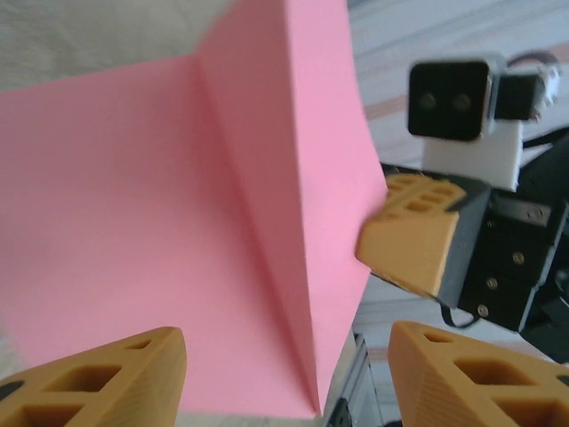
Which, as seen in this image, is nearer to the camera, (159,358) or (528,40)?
(159,358)

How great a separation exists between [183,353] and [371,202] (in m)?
0.085

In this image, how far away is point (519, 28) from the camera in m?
0.588

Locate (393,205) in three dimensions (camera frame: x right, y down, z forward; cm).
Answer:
(4.8, -0.2, 14.7)

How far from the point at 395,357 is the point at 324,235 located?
0.046 meters

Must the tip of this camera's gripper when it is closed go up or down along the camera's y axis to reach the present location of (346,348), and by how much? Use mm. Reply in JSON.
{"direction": "down", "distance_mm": 232}

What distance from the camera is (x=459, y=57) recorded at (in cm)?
17.6

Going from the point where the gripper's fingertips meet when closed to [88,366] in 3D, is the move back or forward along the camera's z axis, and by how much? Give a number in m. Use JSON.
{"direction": "back", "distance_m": 0.022}

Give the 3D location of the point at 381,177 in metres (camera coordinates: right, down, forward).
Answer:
(0.039, -0.013, 0.135)

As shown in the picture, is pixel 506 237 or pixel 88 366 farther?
pixel 506 237

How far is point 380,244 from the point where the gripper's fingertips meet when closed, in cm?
6.0

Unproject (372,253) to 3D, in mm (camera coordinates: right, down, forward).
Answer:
(36, 17, 137)

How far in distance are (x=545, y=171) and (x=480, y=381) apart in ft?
0.665

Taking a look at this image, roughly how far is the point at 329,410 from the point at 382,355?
0.279 metres

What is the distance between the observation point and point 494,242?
173 millimetres

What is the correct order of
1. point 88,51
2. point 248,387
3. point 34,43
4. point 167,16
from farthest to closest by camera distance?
point 167,16 > point 88,51 > point 34,43 > point 248,387

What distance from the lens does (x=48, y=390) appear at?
2.47 inches

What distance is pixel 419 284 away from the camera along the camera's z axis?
0.453ft

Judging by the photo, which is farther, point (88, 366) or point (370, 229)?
point (370, 229)

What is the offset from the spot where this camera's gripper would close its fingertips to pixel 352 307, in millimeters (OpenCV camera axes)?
(30, 8, 58)

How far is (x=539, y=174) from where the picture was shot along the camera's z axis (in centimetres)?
22.1

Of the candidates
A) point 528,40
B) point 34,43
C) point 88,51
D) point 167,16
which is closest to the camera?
point 34,43

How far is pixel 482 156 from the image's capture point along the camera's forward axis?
18.5 centimetres

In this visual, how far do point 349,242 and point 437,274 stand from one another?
0.038m

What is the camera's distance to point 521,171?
230mm

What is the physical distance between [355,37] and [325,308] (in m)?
0.687

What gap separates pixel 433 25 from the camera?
636 millimetres
